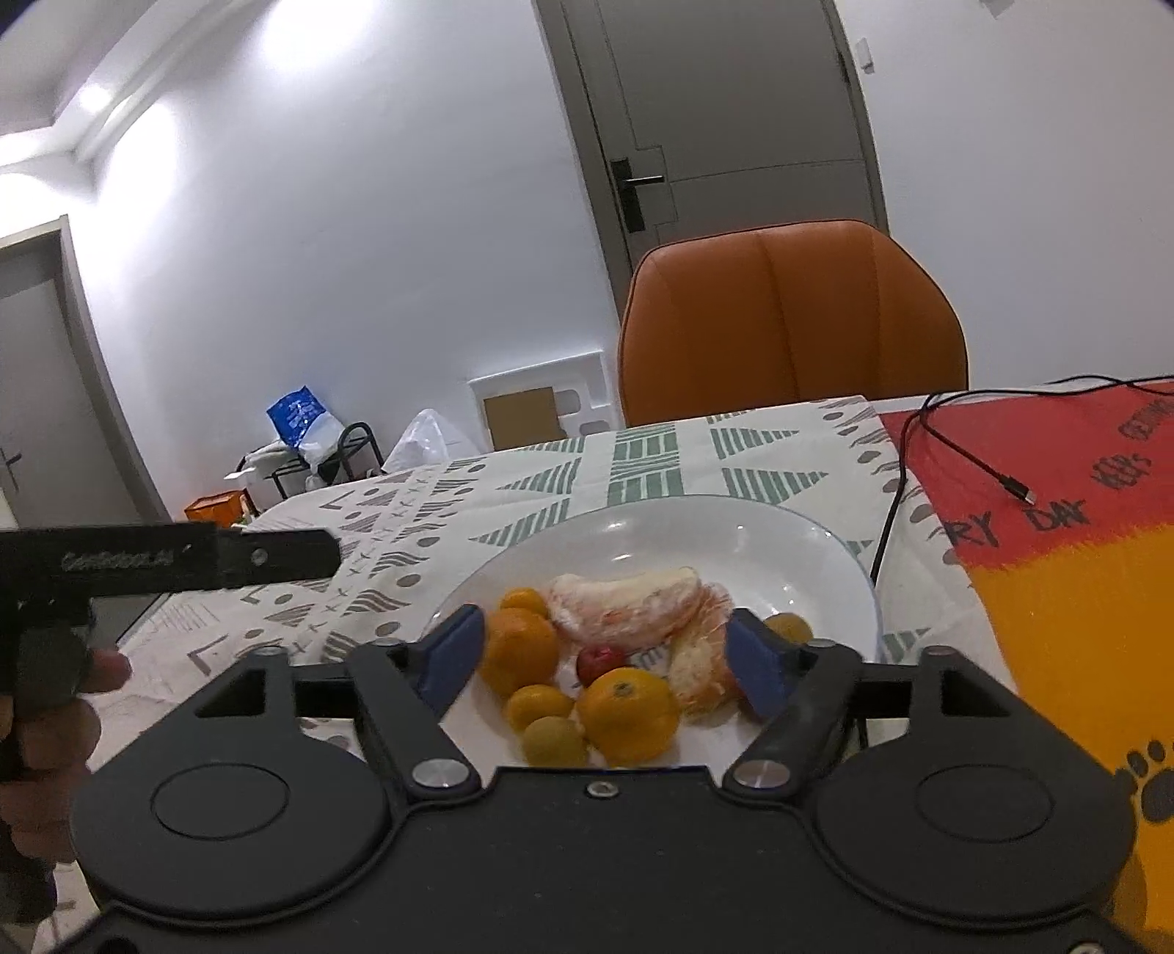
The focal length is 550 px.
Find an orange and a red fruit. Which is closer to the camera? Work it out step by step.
Orange: at (629, 713), depth ≈ 18.8 cm
Red fruit: at (596, 654), depth ≈ 23.4 cm
Depths: 18.8 < 23.4
Closer: orange
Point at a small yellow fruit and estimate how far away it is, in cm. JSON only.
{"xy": [532, 704], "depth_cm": 21.4}
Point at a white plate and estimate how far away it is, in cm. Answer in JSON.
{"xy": [776, 561], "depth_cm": 25.6}
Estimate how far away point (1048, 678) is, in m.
0.170
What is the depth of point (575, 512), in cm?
39.5
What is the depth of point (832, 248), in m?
0.660
